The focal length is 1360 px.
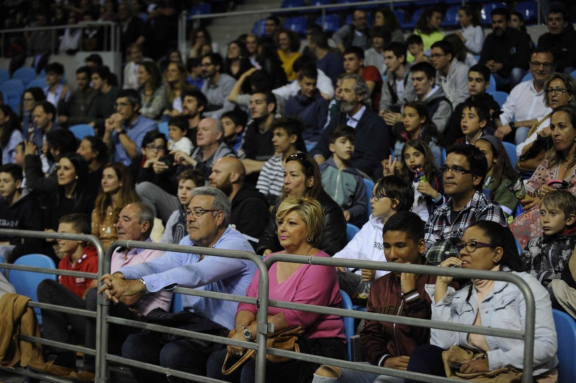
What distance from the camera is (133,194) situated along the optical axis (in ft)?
36.4

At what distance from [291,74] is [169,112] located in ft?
5.23

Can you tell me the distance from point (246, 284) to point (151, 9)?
53.8 ft

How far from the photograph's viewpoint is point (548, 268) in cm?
693

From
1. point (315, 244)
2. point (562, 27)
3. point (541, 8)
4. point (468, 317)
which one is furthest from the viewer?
point (541, 8)

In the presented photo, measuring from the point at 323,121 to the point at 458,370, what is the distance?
823 centimetres

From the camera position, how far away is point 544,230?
7055 millimetres

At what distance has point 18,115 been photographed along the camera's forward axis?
19.1 m

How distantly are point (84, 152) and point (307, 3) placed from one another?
879cm

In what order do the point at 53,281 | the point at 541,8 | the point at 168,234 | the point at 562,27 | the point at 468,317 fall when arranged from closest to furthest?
1. the point at 468,317
2. the point at 53,281
3. the point at 168,234
4. the point at 562,27
5. the point at 541,8

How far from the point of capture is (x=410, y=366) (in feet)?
19.1

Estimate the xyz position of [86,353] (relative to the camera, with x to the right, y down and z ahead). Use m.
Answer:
(-1.12, 0.90, 7.57)

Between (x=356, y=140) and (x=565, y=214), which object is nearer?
(x=565, y=214)

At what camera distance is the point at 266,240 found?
902 cm

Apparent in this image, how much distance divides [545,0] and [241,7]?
9.06 m

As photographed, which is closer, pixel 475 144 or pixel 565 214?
pixel 565 214

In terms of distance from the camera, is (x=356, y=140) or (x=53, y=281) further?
(x=356, y=140)

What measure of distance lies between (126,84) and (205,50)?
2018mm

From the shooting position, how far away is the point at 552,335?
5437mm

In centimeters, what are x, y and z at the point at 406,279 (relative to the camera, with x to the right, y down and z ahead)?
(56, 42, 645)

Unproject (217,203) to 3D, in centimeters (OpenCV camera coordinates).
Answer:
(-41, 7, 787)

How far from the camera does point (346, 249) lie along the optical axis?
27.6 ft

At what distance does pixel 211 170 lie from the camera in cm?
1088
